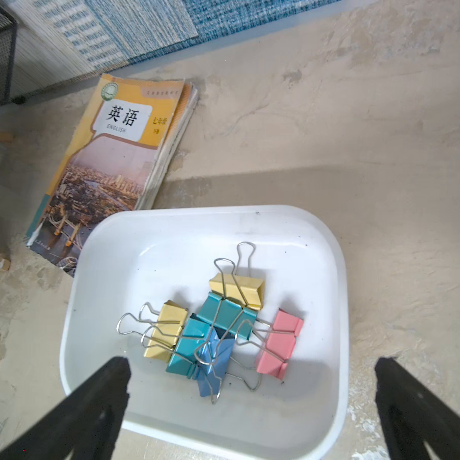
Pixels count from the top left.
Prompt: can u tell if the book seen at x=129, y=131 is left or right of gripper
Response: Left.

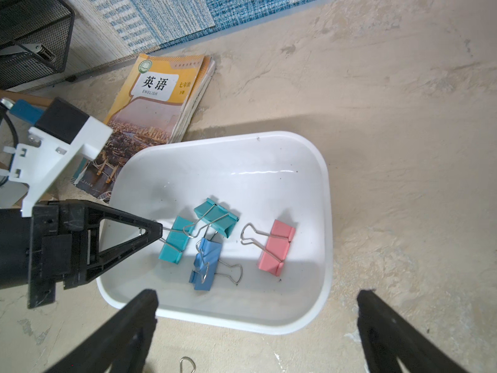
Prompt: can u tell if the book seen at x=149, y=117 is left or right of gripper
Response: Left.

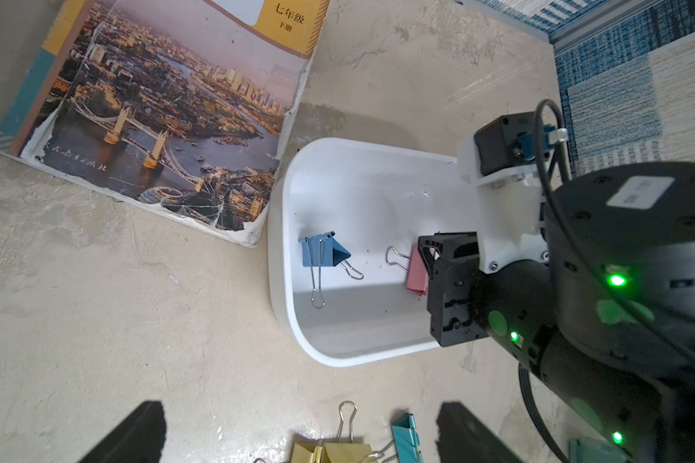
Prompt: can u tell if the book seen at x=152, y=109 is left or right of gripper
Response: Left.

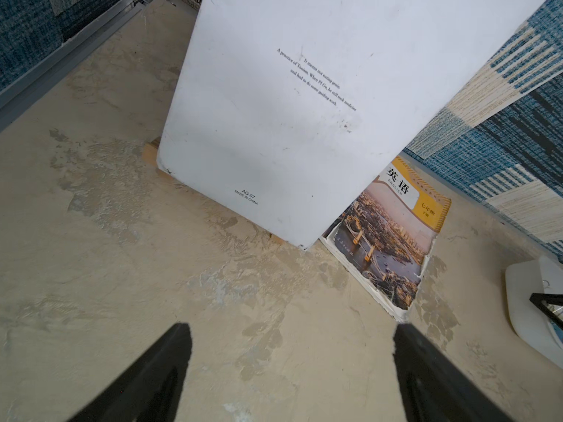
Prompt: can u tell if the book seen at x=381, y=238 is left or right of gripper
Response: Right.

